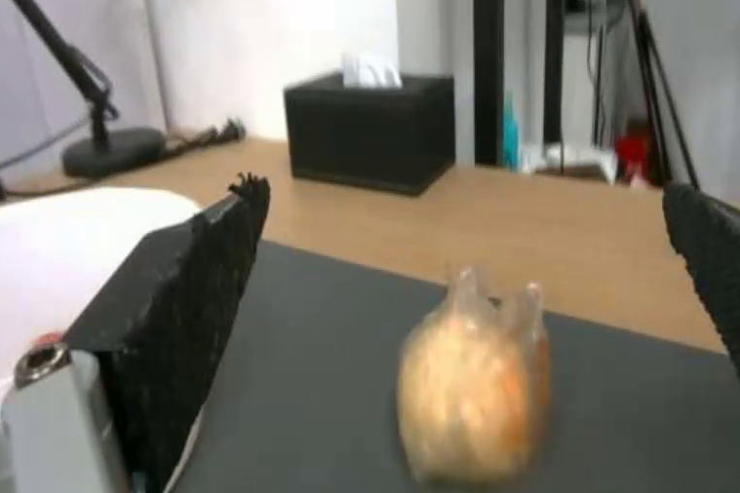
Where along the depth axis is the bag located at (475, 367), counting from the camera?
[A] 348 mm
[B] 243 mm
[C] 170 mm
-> [B]
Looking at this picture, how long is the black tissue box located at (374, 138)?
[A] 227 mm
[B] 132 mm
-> [A]
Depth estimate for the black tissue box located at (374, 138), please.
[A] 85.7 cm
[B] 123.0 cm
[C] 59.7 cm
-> [C]
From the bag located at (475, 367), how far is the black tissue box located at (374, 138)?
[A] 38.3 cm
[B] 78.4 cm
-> [A]
